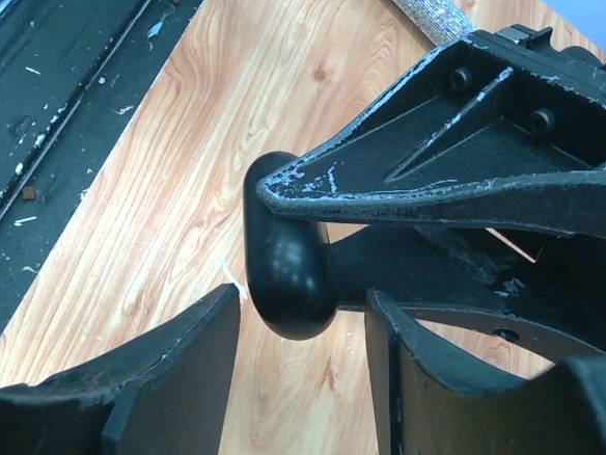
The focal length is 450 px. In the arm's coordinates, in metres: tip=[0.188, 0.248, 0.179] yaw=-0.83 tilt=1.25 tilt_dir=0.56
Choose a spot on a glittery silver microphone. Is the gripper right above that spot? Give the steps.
Glittery silver microphone: pixel (431, 20)
Going straight down, the gripper lands at: (300, 299)
Gap right in the image ~ 0.209 m
Gap up in the image ~ 0.338 m
Image right, in the arm's axes = (cos(yaw), sin(yaw)) = (cos(-0.83), sin(-0.83)) = (0.675, -0.738)
Image up, in the arm's axes = (-sin(yaw), cos(yaw)) = (0.738, 0.675)
Move = gap right * image right + gap up * image up = 0.209 * (0.675, -0.738) + 0.338 * (0.738, 0.675) = (0.391, 0.074) m
Target = tip + move = (0.188, 0.248) + (0.391, 0.074) = (0.579, 0.322) m
Length of the move = sqrt(0.391**2 + 0.074**2) = 0.398 m
Lined up (within 0.02 m)? 0.398 >= 0.02, so no
